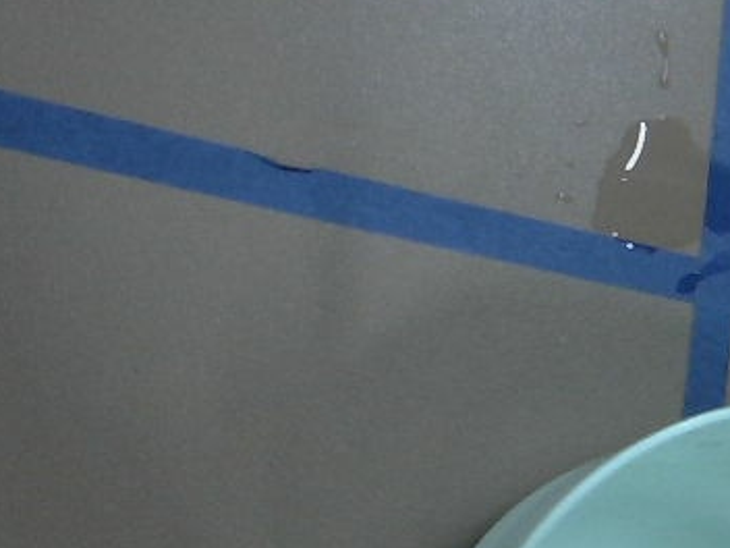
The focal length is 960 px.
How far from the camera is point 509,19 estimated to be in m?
0.198

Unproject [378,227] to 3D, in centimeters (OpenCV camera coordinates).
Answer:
(0.3, -0.9, 18.6)

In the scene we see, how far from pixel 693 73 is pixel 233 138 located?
101mm

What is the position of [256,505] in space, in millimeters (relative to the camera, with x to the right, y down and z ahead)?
(-20, 42, 173)

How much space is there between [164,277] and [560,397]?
0.081 meters

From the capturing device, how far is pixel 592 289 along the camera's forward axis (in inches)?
7.69

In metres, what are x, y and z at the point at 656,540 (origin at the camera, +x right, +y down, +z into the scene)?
(0.057, 0.052, 0.185)

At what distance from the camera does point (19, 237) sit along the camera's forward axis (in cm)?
17.0

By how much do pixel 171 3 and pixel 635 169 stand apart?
0.099 meters

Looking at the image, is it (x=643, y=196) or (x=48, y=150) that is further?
(x=643, y=196)

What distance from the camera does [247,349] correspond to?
6.96 inches

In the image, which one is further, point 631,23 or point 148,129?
point 631,23

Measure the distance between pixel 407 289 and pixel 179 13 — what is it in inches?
2.63

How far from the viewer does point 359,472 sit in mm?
179

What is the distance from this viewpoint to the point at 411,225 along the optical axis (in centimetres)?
18.7

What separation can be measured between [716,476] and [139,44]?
13.4 cm

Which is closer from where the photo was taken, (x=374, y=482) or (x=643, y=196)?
(x=374, y=482)

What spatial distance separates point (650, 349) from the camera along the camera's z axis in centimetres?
19.7

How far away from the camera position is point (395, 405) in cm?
18.2

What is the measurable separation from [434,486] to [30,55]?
0.108 m

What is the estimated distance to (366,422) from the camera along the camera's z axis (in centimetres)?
18.0
